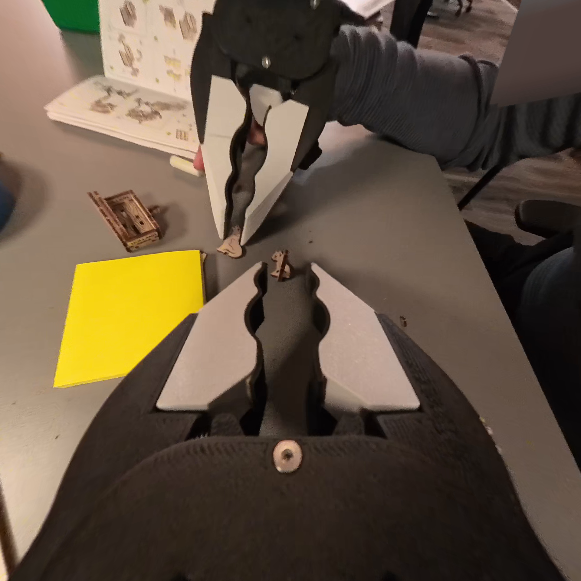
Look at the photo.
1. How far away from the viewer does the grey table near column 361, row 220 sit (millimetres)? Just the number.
224
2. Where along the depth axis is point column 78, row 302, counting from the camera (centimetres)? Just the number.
14.9
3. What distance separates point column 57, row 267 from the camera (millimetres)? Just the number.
164
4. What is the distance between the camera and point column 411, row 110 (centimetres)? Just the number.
25.1
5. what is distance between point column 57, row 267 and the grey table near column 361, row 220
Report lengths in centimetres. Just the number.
23.5
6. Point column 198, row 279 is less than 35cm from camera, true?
yes
